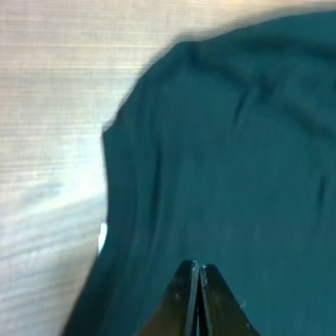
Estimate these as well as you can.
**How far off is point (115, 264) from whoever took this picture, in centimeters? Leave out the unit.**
23

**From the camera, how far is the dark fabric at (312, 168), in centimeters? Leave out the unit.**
27

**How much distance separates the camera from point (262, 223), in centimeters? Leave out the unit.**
25

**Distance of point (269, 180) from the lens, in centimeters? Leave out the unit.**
26

